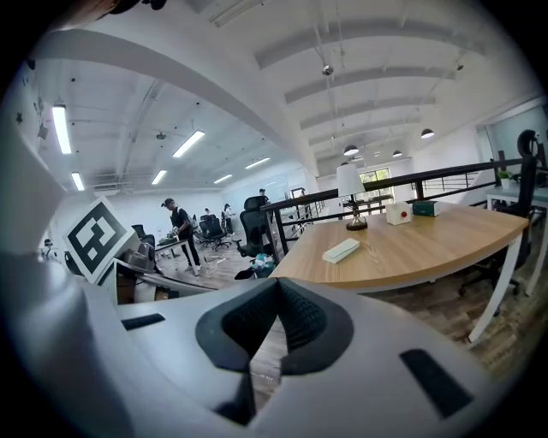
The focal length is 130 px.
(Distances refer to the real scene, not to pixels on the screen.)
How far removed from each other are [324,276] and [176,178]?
21.839 feet

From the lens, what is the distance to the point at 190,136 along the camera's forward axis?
89.11 inches

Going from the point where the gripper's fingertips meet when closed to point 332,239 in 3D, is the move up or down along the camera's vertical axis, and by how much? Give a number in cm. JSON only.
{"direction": "down", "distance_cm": 7.2}

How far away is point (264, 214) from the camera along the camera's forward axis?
1.452 meters

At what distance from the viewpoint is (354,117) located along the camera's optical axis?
342.9 cm

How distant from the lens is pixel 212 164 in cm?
538.9

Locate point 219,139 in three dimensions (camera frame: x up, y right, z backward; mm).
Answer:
(2590, -1895, -3769)

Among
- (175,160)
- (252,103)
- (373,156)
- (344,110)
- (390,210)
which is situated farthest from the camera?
(373,156)

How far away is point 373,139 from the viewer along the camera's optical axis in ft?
14.754

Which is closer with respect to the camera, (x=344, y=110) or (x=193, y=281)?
(x=193, y=281)

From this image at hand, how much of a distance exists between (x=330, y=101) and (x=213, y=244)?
6.119 metres

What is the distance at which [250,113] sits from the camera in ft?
4.516

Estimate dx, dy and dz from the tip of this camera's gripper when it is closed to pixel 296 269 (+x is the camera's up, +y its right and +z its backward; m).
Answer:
(-0.140, 0.082, -0.344)

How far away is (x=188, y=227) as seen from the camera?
8.616ft

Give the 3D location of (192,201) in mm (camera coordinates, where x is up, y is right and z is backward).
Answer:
(680, -3881, -5365)

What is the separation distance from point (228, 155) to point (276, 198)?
112.78 inches

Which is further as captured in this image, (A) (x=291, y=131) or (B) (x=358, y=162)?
(B) (x=358, y=162)

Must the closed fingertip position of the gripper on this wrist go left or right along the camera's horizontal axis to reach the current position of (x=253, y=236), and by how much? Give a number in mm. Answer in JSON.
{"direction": "left", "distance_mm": 310}

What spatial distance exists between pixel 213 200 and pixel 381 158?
27.522 ft

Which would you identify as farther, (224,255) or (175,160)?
(175,160)

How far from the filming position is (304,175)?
552.1 centimetres

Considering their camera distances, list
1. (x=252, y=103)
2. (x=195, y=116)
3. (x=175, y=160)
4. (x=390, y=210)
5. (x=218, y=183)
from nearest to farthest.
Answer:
1. (x=390, y=210)
2. (x=252, y=103)
3. (x=195, y=116)
4. (x=175, y=160)
5. (x=218, y=183)

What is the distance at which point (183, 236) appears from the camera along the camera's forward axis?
2.526 meters

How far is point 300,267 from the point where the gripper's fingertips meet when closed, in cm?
38.6

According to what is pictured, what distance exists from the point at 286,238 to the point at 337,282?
42.71 inches

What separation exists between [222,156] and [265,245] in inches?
190.09

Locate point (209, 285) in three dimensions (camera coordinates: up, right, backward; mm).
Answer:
(-1131, -1091, -1833)
